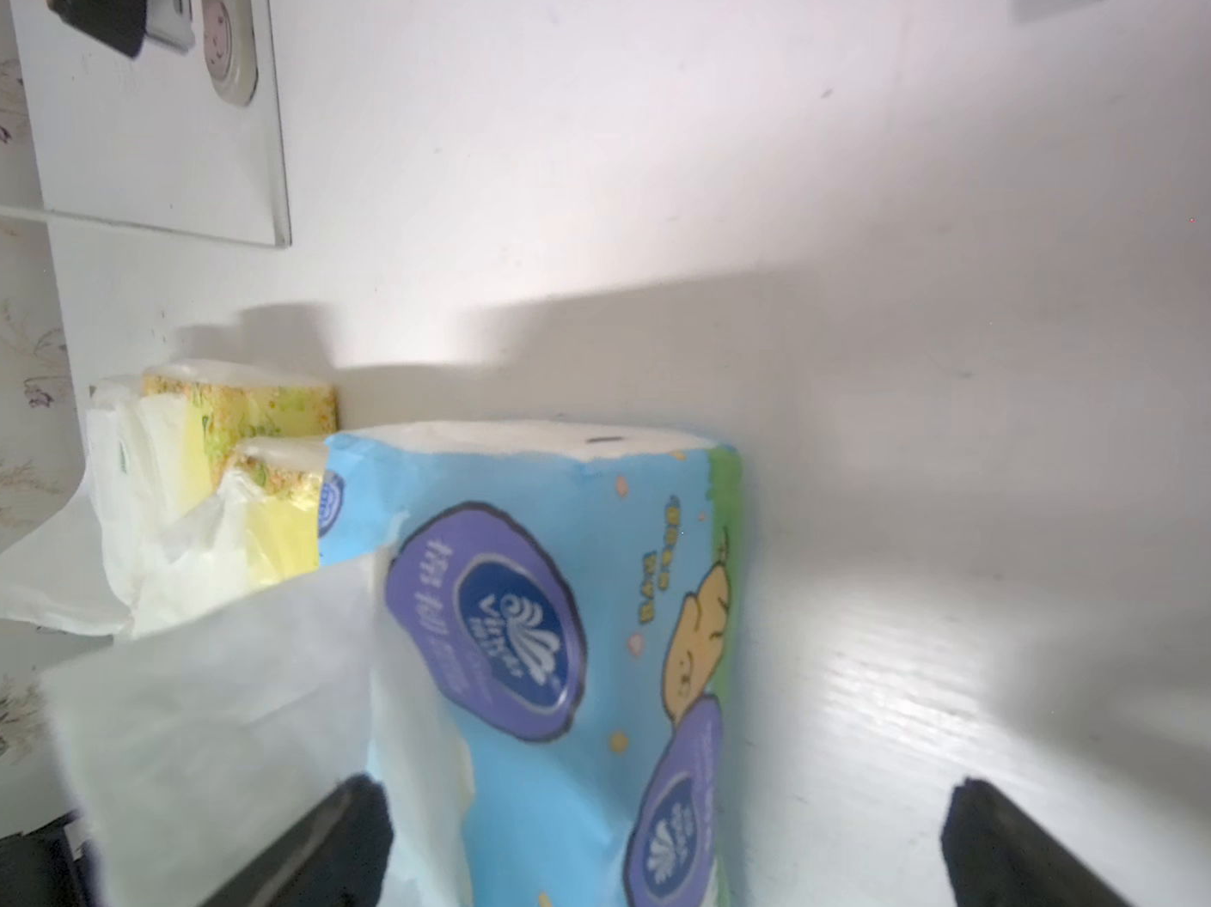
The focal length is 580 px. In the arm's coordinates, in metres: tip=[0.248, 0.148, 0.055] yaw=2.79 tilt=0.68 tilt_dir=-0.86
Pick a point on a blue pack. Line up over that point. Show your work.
Blue pack: pixel (600, 610)
Spot straight below the gripper: (786, 681)
Error right in the picture: about -0.013 m
Error up in the picture: about 0.029 m
Picture right, in the arm's axes = (cos(yaw), sin(yaw)) = (cos(2.79), sin(2.79)) = (-0.939, 0.344)
Picture up, in the arm's axes = (-sin(yaw), cos(yaw)) = (-0.344, -0.939)
Move = error right * picture right + error up * picture up = -0.013 * (-0.939, 0.344) + 0.029 * (-0.344, -0.939) = (0.002, -0.032) m
Goal = tip + move = (0.248, 0.148) + (0.002, -0.032) = (0.250, 0.116) m
Distance to move = sqrt(0.002^2 + (-0.032)^2) = 0.032 m
Already lined up (within 0.02 m)? 0.032 >= 0.02, so no
